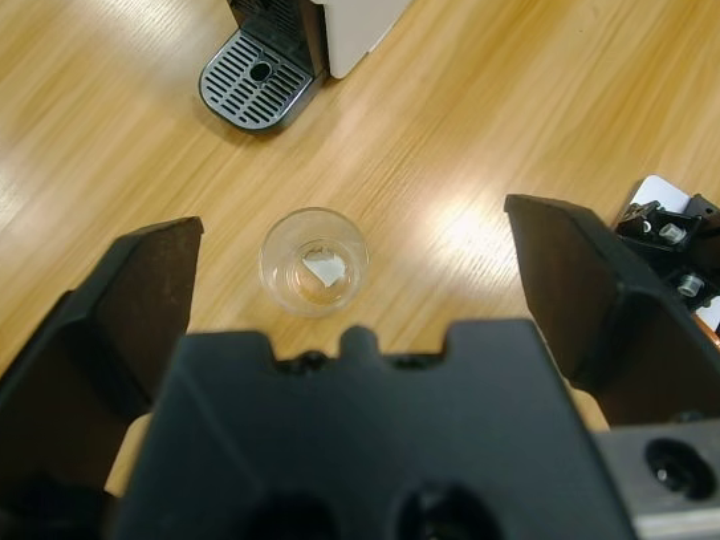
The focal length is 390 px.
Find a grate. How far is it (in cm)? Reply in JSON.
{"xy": [251, 85], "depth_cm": 33.6}
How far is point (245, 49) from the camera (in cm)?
34.3
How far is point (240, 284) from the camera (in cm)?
33.0
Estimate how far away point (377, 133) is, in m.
0.355
